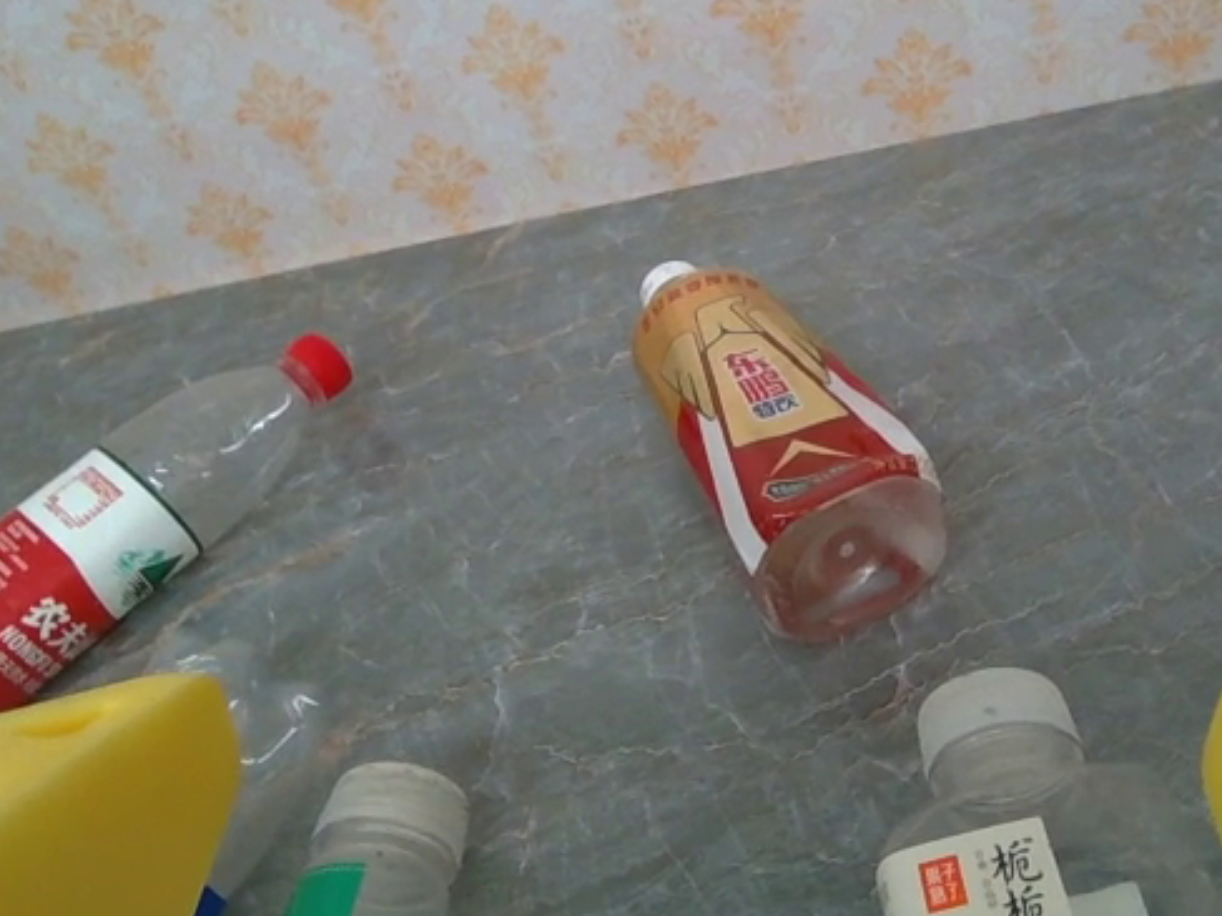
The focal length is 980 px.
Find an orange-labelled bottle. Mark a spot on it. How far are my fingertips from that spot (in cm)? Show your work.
Where the fingertips would meet: pixel (721, 722), depth ≈ 9.3 cm
Orange-labelled bottle: pixel (784, 450), depth ≈ 30.8 cm
Ahead = object depth - fingertip depth = 30.8 - 9.3 = 21.5 cm
Right of the fingertips ≈ 2.0 cm
Down from the fingertips ≈ -0.5 cm
Distance = √(ahead² + right² + down²) = √(21.5² + 2.0² + (-0.5)²) = 21.6 cm
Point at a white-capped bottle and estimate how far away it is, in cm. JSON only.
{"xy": [997, 726], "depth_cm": 24.2}
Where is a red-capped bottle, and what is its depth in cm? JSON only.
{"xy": [81, 525], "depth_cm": 37.5}
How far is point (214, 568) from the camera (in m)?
0.420
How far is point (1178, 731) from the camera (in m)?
0.273
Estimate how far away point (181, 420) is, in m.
0.414
